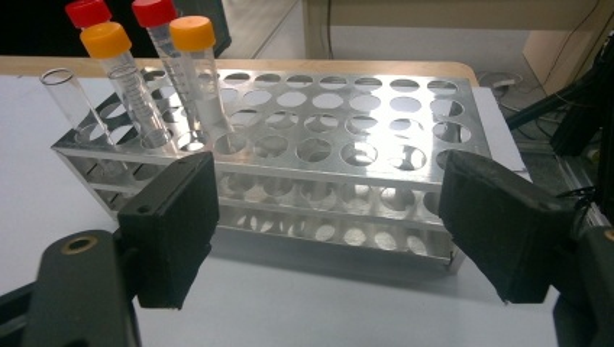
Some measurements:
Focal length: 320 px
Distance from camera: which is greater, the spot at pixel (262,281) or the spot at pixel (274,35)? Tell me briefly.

The spot at pixel (274,35) is more distant.

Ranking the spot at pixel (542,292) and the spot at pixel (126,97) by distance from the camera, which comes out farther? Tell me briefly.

The spot at pixel (126,97), I'd say.

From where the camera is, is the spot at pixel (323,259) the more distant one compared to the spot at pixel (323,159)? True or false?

true

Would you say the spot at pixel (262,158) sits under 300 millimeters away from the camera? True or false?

true

